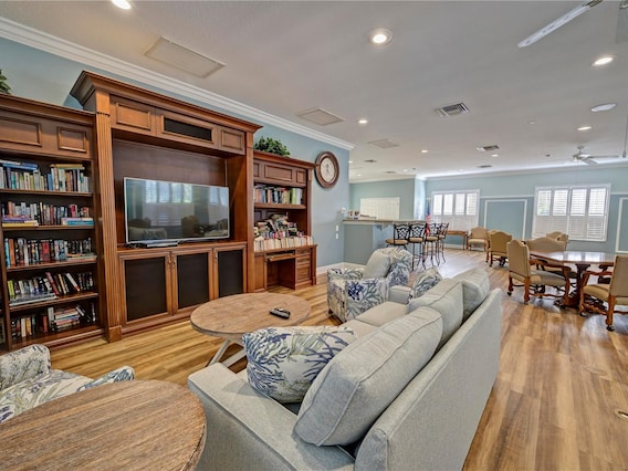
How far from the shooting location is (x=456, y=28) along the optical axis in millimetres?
2277

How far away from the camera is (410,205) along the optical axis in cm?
1057

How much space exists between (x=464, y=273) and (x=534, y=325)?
2.09 metres

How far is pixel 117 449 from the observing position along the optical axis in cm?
81

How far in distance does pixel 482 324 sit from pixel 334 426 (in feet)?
3.93

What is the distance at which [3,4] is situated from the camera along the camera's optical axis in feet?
7.50

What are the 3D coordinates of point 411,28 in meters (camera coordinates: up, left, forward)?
(1.70, -0.81, 2.30)

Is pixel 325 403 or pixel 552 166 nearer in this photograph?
pixel 325 403

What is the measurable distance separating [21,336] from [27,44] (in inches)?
103

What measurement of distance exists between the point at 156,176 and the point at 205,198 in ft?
1.93

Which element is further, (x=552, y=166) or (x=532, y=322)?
(x=552, y=166)

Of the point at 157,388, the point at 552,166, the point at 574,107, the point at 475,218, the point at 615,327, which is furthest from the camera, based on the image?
the point at 475,218

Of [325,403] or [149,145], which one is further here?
[149,145]

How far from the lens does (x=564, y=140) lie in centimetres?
549

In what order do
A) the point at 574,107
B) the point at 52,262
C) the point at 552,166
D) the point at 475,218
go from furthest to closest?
the point at 475,218 → the point at 552,166 → the point at 574,107 → the point at 52,262

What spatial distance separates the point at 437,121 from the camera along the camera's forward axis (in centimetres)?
450

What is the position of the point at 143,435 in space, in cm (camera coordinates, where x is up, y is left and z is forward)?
(-59, 50, 86)

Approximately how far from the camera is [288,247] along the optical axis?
460 centimetres

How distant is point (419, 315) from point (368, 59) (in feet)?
8.47

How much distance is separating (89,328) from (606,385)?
14.9 feet

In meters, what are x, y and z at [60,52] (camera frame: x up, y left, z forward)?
(1.74, 2.41, 2.81)

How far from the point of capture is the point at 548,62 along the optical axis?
272 centimetres

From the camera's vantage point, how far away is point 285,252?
4.62 metres
